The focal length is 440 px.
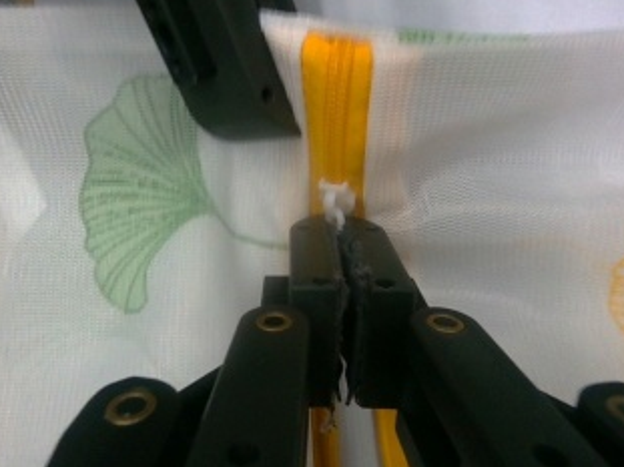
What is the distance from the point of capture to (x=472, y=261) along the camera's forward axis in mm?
97

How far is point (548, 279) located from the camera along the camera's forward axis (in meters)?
0.098

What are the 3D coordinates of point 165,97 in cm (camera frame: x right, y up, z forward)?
(-3.9, 3.6, 11.3)

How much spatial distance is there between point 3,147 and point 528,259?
121 mm

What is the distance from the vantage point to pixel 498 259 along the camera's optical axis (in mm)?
97

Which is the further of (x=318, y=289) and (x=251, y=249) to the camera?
(x=251, y=249)

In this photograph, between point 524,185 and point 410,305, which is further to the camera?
point 524,185

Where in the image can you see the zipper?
(342,85)

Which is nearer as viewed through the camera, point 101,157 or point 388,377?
point 388,377

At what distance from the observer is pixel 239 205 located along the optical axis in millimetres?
101

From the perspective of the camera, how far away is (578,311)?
98mm

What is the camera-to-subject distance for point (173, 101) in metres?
0.113

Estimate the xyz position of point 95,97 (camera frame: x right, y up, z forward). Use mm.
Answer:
(-56, 35, 110)

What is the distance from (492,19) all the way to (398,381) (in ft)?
0.393

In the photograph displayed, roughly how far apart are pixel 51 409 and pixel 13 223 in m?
0.045

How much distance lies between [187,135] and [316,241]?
52 mm

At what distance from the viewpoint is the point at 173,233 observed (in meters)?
0.099

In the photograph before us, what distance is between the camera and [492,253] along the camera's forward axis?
9.7cm
